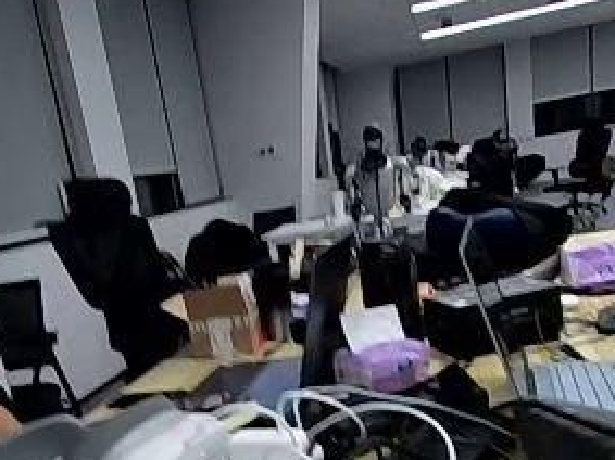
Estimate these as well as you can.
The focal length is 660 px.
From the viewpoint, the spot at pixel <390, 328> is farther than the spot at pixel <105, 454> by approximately 493 mm.
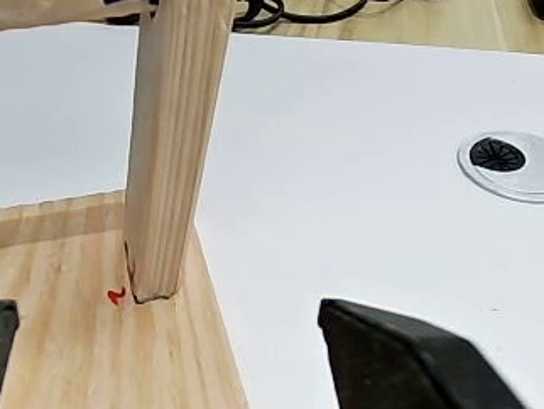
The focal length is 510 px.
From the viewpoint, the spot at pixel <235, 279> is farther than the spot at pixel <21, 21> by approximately 95 mm.
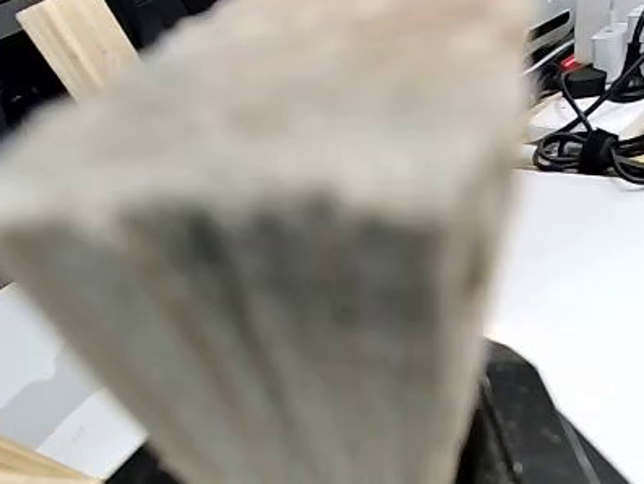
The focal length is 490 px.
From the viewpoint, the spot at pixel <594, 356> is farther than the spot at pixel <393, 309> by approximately 215 mm.
